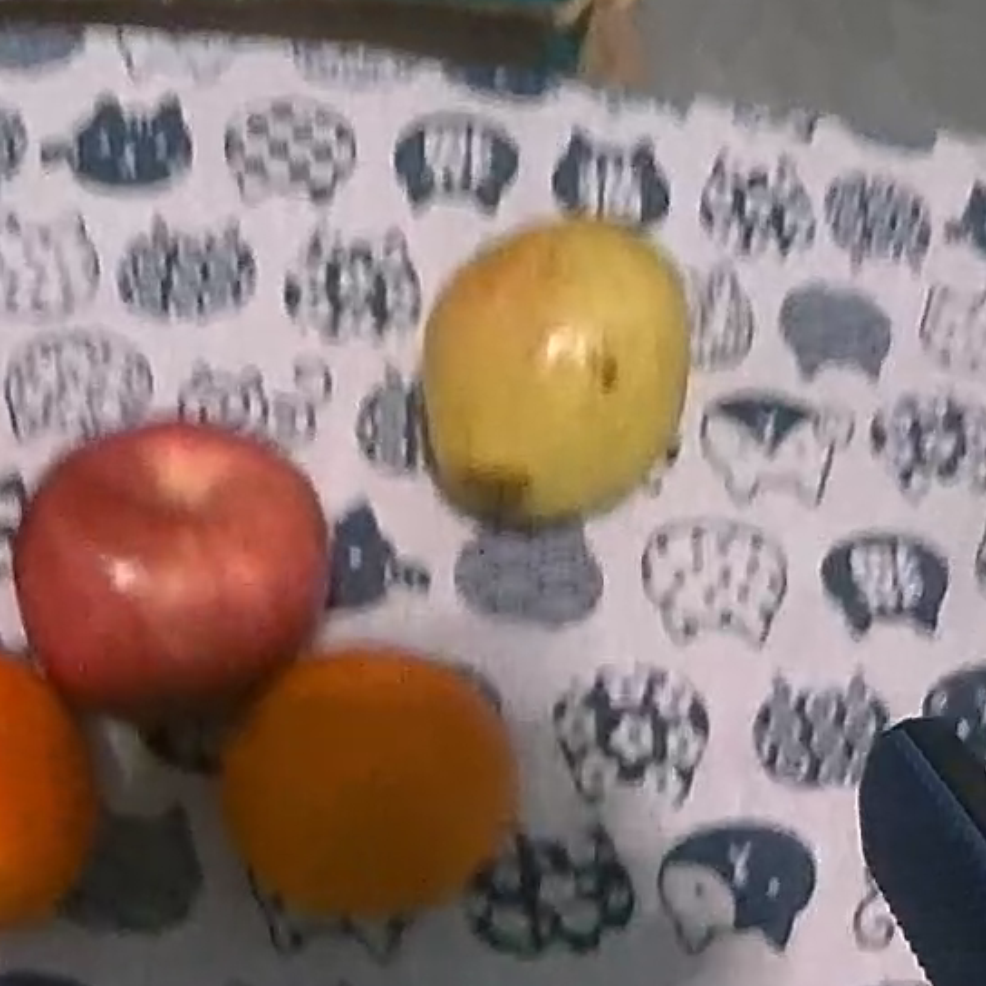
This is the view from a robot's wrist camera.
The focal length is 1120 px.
Q: For my lab report, what is the width of the yellow-green fruit @ <560, 336>?
A: Approx. 6.7 cm.
Q: For my lab report, what is the width of the red apple @ <167, 557>?
A: Approx. 6.9 cm.
Q: For my lab report, what is the width of the big orange @ <368, 778>?
A: Approx. 6.2 cm.
Q: Can you tell me which is farther away, the yellow-green fruit @ <560, 336> or the big orange @ <368, 778>?
A: The yellow-green fruit.
Q: Estimate how far from the lens the red apple @ <167, 557> is.
A: Approx. 22.5 cm.
